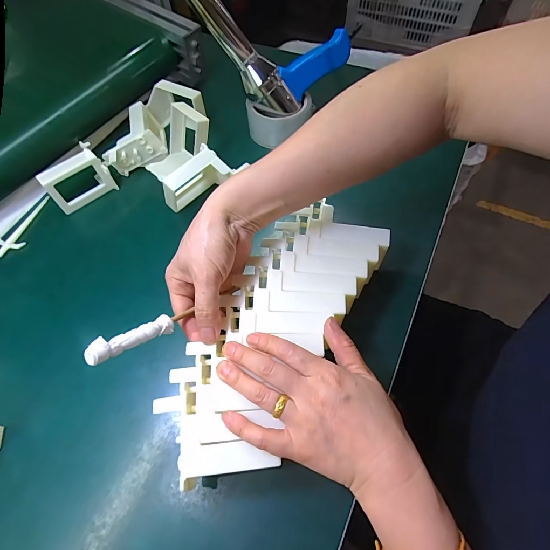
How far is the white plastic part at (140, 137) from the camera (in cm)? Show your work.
Opposite edges: (143, 103), (107, 165)
Physical size ≈ 10.4 cm
Apparent size = sqrt((143 - 107)^2 + (165 - 103)^2) = 72 px
Focal length ≈ 340 px
Depth = focal length * physical size / apparent size = 340 * 10.4 / 72 = 49.1 cm
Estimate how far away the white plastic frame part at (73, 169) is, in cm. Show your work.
Opposite edges: (53, 199), (103, 162)
Physical size ≈ 8.0 cm
Apparent size = sqrt((103 - 53)^2 + (199 - 162)^2) = 62 px
Depth = focal length * physical size / apparent size = 340 * 8.0 / 62 = 43.9 cm
